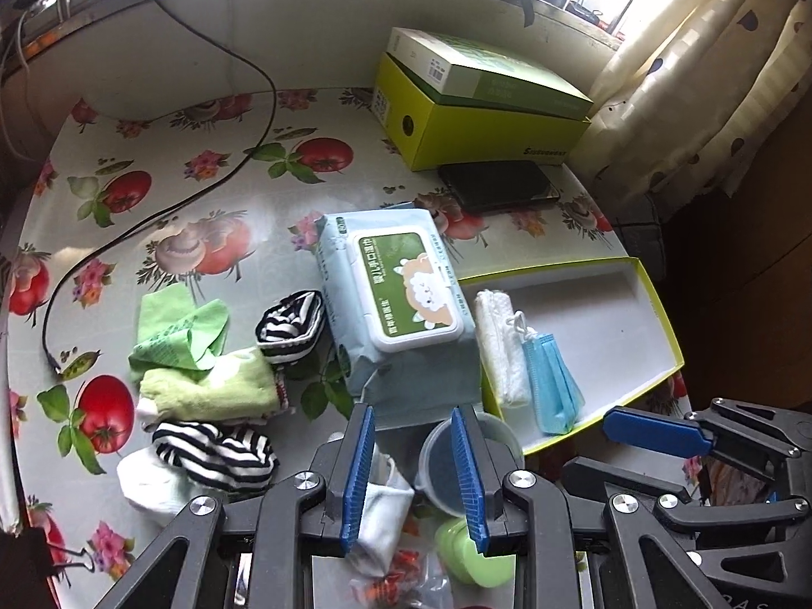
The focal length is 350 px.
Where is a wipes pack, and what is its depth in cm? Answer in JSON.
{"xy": [400, 321], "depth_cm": 22.2}
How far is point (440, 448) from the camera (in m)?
0.203
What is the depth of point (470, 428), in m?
0.104
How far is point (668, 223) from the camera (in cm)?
76.0
